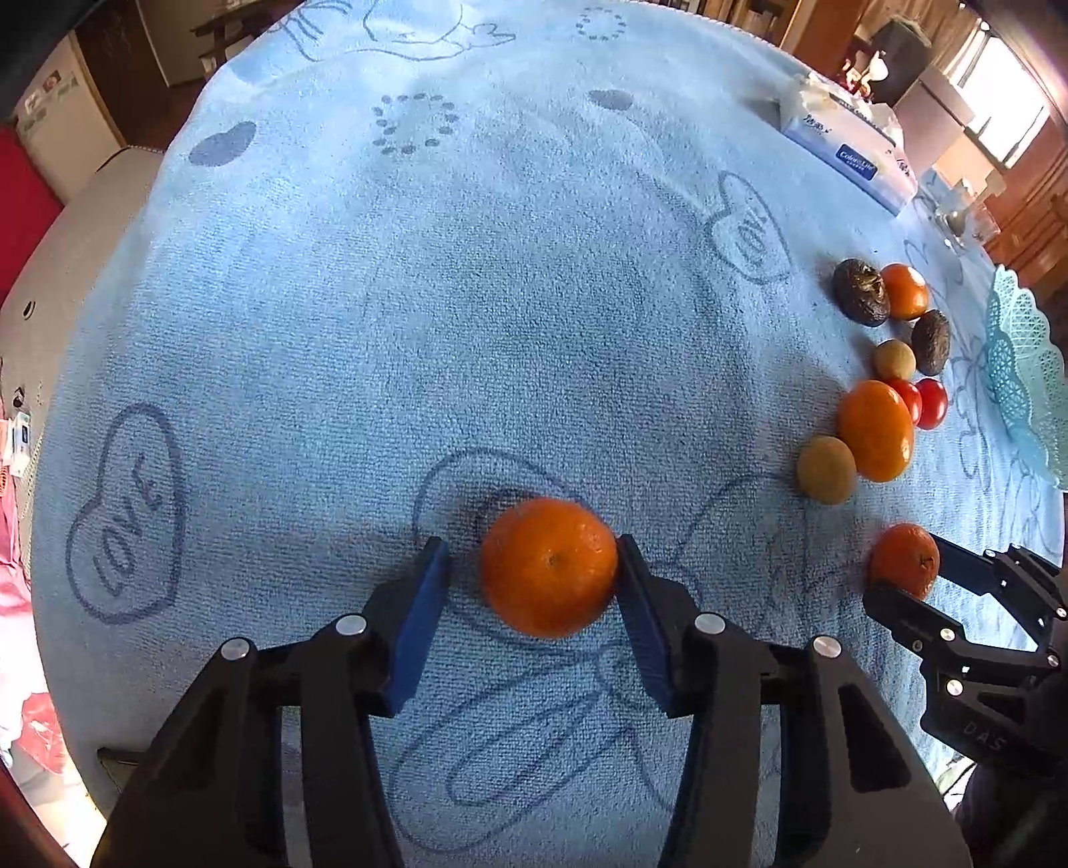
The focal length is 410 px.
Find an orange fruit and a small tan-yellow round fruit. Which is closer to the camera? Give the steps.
Orange fruit: at (547, 553), depth ≈ 10.3 cm
Small tan-yellow round fruit: at (825, 462), depth ≈ 12.3 cm
Comparison: 10.3 < 12.3
Closer to the camera: orange fruit
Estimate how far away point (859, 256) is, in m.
0.178
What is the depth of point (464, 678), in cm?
11.1
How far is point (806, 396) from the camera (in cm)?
14.9
